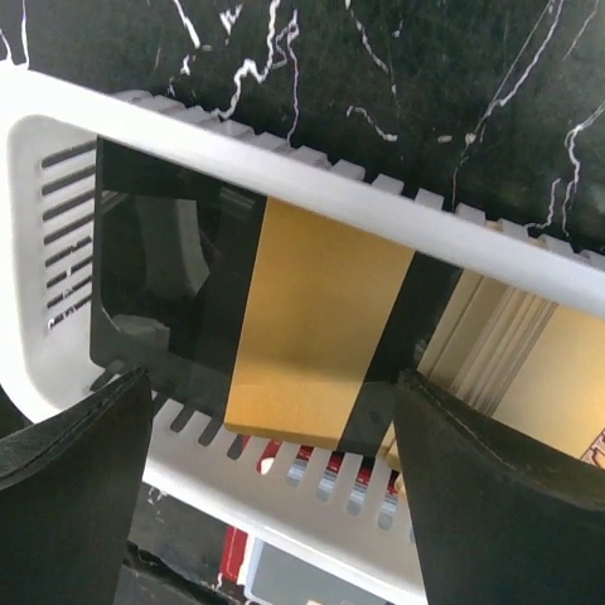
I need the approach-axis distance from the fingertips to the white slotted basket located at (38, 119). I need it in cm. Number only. 2.4
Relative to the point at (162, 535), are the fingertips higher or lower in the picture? higher
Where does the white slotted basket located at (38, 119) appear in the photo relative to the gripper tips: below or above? above
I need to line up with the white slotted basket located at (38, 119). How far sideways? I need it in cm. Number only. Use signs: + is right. -4.9
